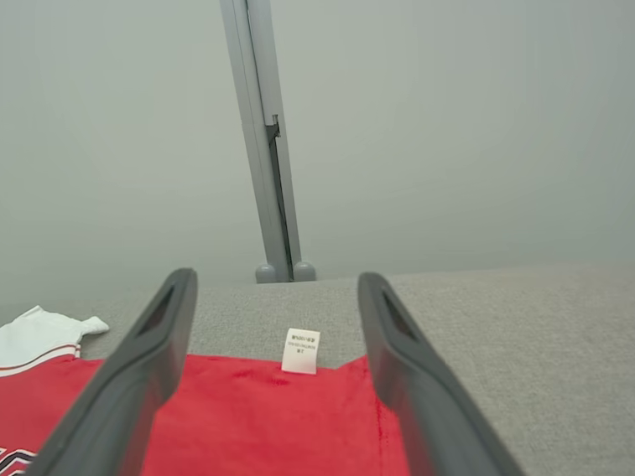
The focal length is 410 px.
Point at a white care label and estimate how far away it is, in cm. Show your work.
Pixel: (301, 343)
Endpoints: (298, 372), (303, 329)
Size in pixels = √((303 - 298)² + (372 - 329)²) = 43 px
Physical size ≈ 3.0 cm
Distance from the camera = focal length · physical size / size in pixels = 410 · 3.0 / 43 = 28.6 cm
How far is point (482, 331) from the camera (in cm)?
31.9
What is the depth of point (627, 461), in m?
0.208
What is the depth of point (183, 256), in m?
0.745
